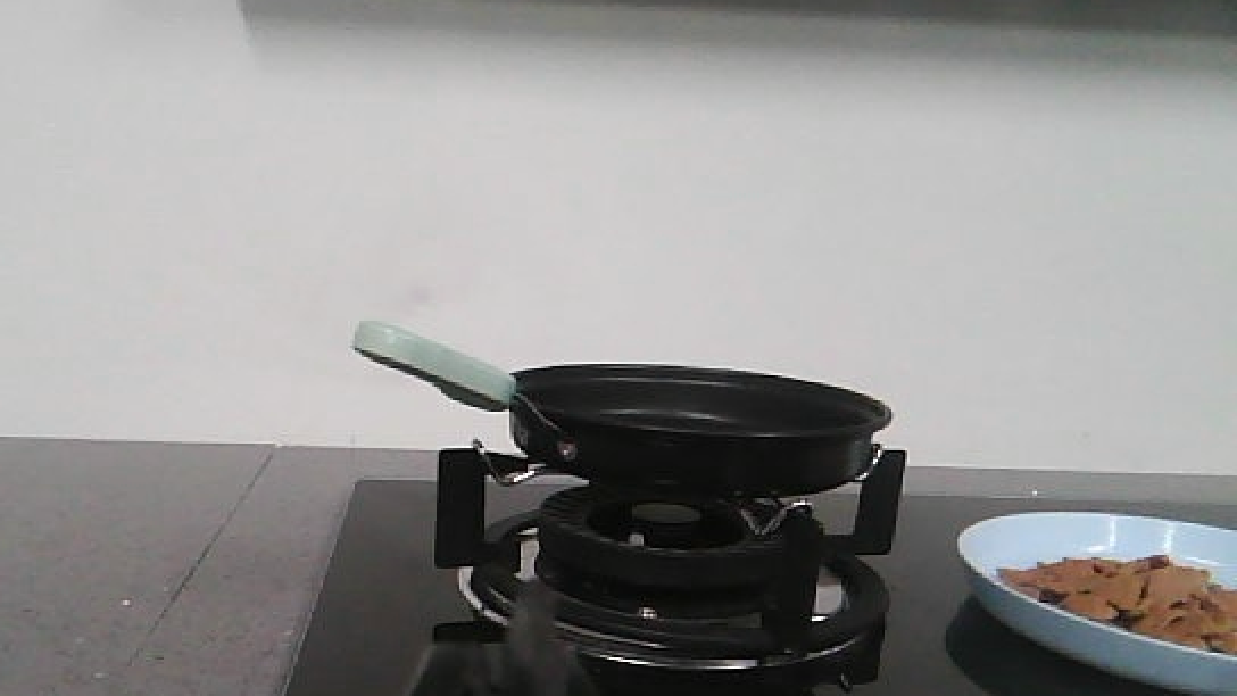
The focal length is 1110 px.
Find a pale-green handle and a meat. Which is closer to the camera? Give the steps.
Pale-green handle: pixel (467, 378), depth ≈ 39.8 cm
Meat: pixel (1158, 599), depth ≈ 45.6 cm
Comparison: 39.8 < 45.6
Closer: pale-green handle
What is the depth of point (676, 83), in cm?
69.2
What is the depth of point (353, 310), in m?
0.723
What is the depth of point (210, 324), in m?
0.719
